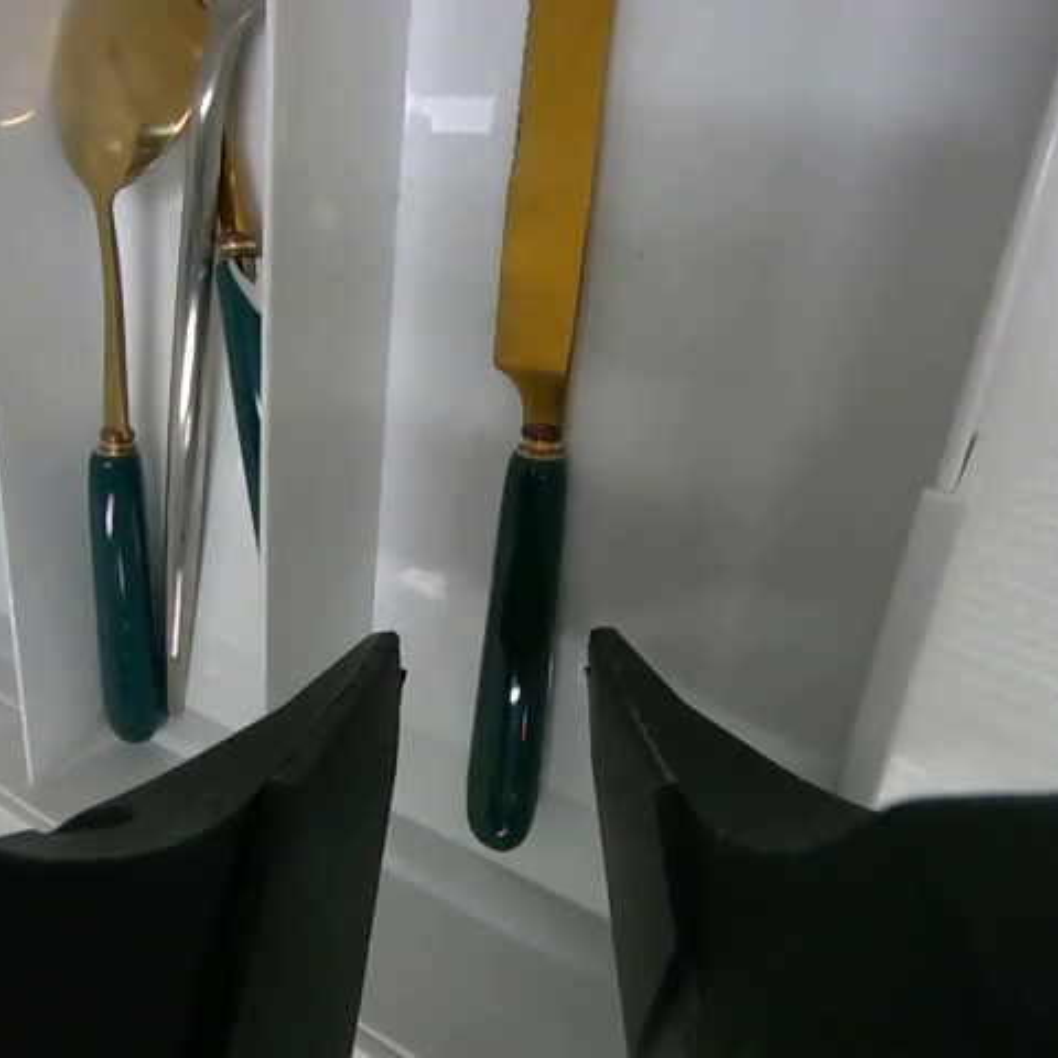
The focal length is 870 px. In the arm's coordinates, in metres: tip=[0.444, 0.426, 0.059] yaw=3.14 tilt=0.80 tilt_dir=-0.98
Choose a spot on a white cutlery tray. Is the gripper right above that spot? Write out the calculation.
White cutlery tray: at (816, 164)
Spot straight below the gripper: (529, 627)
Gap right in the image: about 0.046 m
Gap up in the image: about 0.075 m
Image right, in the arm's axes = (cos(yaw), sin(yaw)) = (cos(3.14), sin(3.14)) = (-1.000, 0.002)
Image up, in the arm's axes = (-sin(yaw), cos(yaw)) = (-0.002, -1.000)
Move = gap right * image right + gap up * image up = 0.046 * (-1.000, 0.002) + 0.075 * (-0.002, -1.000) = (-0.046, -0.075) m
Target = tip + move = (0.444, 0.426) + (-0.046, -0.075) = (0.398, 0.351) m
Length of the move = sqrt((-0.046)^2 + (-0.075)^2) = 0.088 m
Lined up (within 0.02 m)? 0.088 >= 0.02, so no
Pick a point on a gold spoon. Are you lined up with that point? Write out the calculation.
Gold spoon: at (126, 54)
Spot straight below the gripper: (529, 627)
Gap right in the image: about -0.081 m
Gap up in the image: about 0.106 m
Image right, in the arm's axes = (cos(yaw), sin(yaw)) = (cos(3.14), sin(3.14)) = (-1.000, 0.002)
Image up, in the arm's axes = (-sin(yaw), cos(yaw)) = (-0.002, -1.000)
Move = gap right * image right + gap up * image up = -0.081 * (-1.000, 0.002) + 0.106 * (-0.002, -1.000) = (0.081, -0.106) m
Target = tip + move = (0.444, 0.426) + (0.081, -0.106) = (0.525, 0.320) m
Length of the move = sqrt(0.081^2 + (-0.106)^2) = 0.133 m
Lined up (within 0.02 m)? 0.133 >= 0.02, so no
